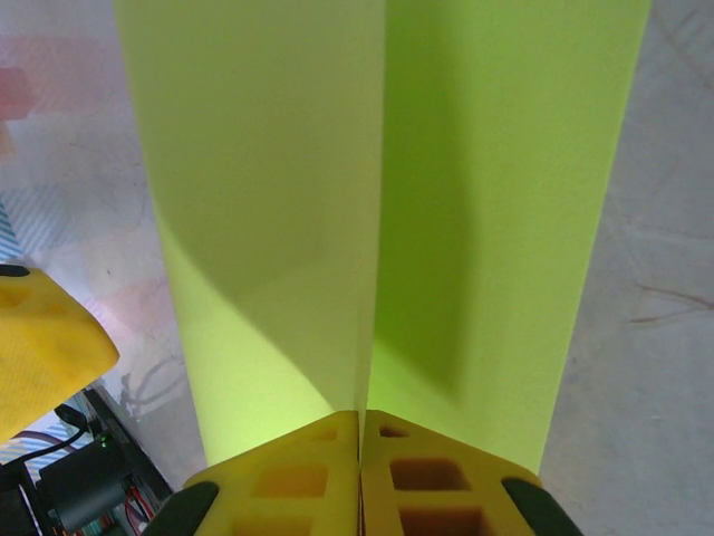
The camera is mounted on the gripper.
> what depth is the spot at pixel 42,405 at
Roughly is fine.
13 cm.
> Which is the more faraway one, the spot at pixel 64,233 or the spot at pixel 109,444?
The spot at pixel 109,444.
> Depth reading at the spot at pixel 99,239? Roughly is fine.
24 cm.
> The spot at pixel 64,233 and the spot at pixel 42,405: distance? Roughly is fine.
22 cm.
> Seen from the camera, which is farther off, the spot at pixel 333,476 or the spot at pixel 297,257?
The spot at pixel 297,257.
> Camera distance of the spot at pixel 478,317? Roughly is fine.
8 cm.
